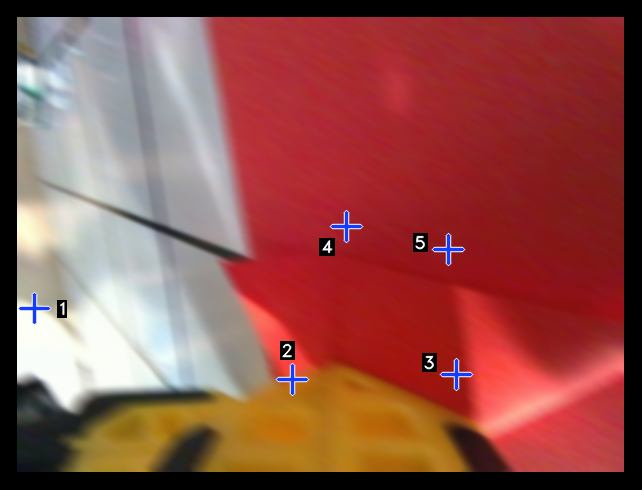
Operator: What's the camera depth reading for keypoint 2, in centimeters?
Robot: Its depth is about 8.2 cm.
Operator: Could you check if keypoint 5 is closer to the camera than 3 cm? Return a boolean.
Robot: false
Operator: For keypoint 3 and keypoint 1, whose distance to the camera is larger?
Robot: Keypoint 1 is further away.
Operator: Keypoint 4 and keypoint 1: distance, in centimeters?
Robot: About 62.7 cm apart.
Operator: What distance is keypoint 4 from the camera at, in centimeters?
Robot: It's 8.1 cm away.
